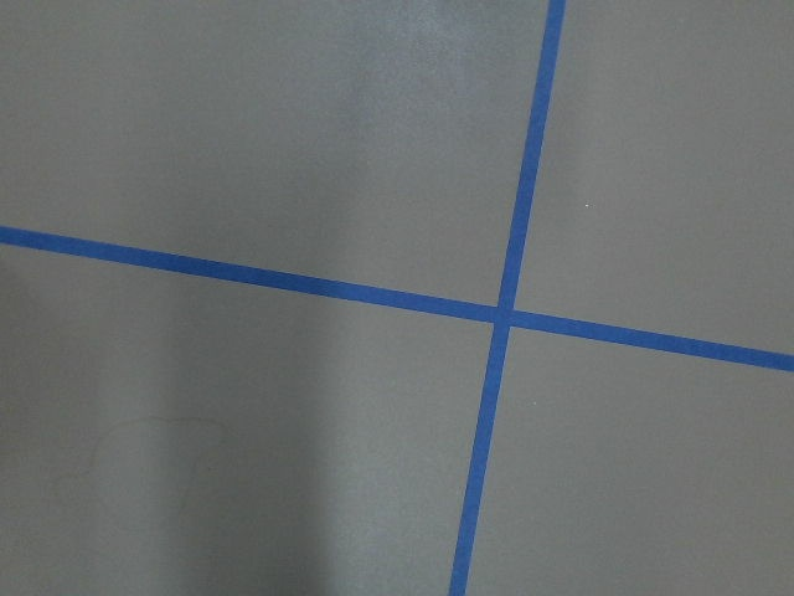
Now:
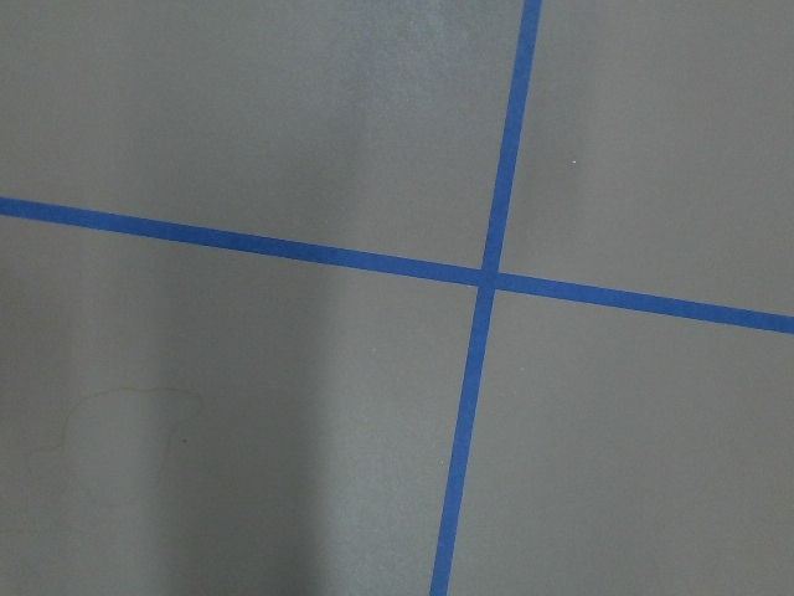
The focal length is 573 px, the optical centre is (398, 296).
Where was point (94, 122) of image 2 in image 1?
[128, 161]
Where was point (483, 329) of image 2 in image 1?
[498, 364]
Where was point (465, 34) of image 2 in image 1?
[485, 81]
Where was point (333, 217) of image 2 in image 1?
[355, 255]
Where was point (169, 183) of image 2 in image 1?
[198, 220]
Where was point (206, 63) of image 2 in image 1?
[236, 107]
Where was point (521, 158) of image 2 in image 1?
[537, 201]
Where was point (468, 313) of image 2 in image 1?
[484, 349]
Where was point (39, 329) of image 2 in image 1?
[70, 359]
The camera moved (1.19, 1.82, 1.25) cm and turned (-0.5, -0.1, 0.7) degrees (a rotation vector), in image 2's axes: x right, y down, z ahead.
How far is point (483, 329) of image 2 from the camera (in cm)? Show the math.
In image 1: (498, 364)
Lens distortion: small
Without the rotation = (498, 364) rotated by (0.5, 0.1, -0.7) degrees = (500, 358)
Disparity in y = 358 - 329 = 29 px
Pixels from centre = 358 - 296 = 62 px
Depth = (focal length * move down - pixels from centre * move ahead) / disparity = (573 * 1.82 - 62 * 1.25) / 29 = (1042.86 - 77.5) / 29 = 965.36 / 29 = 33.3 cm
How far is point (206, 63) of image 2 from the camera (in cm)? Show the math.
In image 1: (236, 107)
Lens distortion: small
Without the rotation = (236, 107) rotated by (0.5, 0.1, -0.7) degrees = (234, 104)
Disparity in y = 104 - 63 = 41 px
Pixels from centre = 104 - 296 = -192 px
Depth = (focal length * move down - pixels from centre * move ahead) / disparity = (573 * 1.82 - (-192) * 1.25) / 41 = (1042.86 - (-240)) / 41 = 1282.86 / 41 = 31.3 cm
